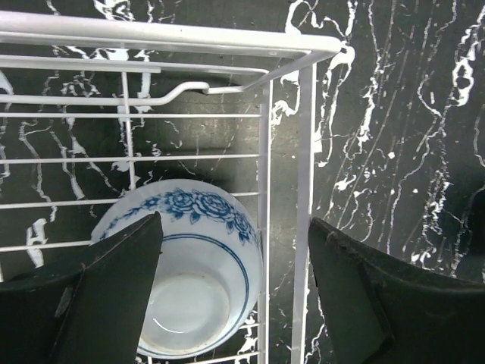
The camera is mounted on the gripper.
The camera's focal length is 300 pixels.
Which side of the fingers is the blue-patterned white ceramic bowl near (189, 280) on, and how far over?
left by 2.2 centimetres
